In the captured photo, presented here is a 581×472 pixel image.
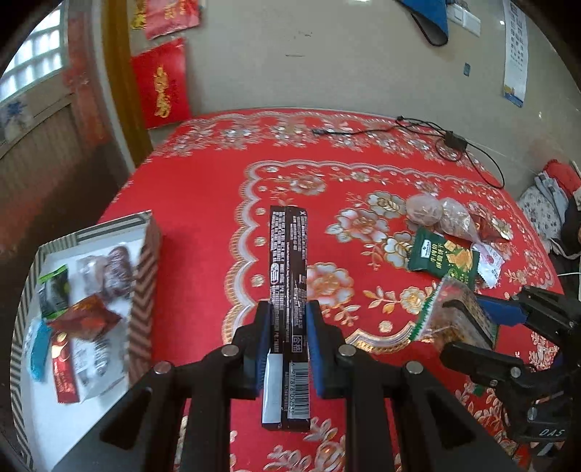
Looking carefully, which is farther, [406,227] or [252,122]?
[252,122]

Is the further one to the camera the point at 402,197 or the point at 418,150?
the point at 418,150

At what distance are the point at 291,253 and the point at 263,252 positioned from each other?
0.265 ft

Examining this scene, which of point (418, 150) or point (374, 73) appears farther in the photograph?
point (374, 73)

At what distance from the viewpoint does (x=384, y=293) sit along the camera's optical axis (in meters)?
0.19

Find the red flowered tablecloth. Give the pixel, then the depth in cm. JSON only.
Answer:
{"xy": [203, 203], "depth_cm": 26.0}

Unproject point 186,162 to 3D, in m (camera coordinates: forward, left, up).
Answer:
(0.328, 0.170, 0.148)

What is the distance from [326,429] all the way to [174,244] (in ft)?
0.73

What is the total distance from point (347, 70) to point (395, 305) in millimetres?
596

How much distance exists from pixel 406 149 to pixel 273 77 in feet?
1.26

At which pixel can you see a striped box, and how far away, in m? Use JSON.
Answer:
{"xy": [143, 276], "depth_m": 0.162}

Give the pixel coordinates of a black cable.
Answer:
(430,131)

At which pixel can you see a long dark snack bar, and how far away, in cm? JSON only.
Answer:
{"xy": [289, 265], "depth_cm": 13.3}

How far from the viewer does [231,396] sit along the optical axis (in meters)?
0.07

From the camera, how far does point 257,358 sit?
3.07 inches

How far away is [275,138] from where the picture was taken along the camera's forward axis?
378 mm

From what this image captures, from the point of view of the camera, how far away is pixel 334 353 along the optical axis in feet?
0.26

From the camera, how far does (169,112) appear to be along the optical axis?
1.563 feet

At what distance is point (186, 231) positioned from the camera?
0.23 metres

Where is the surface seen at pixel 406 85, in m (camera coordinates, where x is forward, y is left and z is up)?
(0.447, -0.349, 0.482)

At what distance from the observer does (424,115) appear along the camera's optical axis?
51.3 cm
